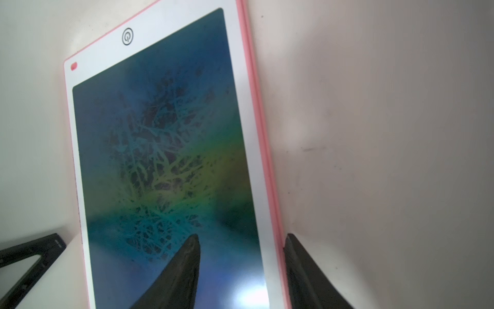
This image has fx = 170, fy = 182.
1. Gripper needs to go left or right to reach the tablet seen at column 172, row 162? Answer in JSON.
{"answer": "left"}
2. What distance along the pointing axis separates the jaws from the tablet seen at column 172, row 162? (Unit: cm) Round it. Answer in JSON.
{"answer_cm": 4}
